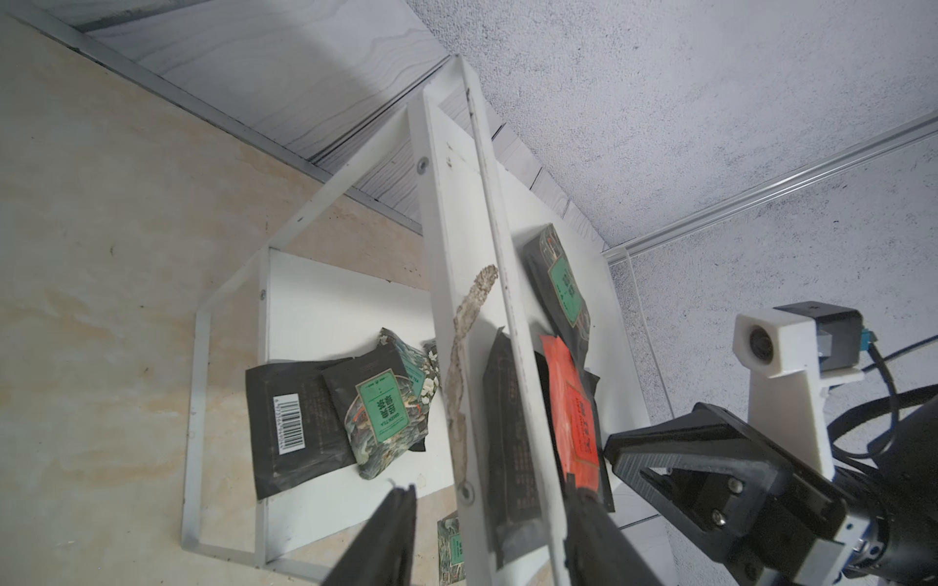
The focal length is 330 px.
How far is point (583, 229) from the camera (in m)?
0.79
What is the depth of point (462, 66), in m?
0.14
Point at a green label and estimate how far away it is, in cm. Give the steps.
Pixel: (379, 391)
Edges: (373, 377), (395, 433)
Size in the image = sqrt((395 - 373)^2 + (433 - 377)^2) = 60 px
Physical size ≈ 4.9 cm
Distance = focal length * physical size / size in the image = 330 * 4.9 / 60 = 27.0 cm
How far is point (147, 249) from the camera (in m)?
0.31
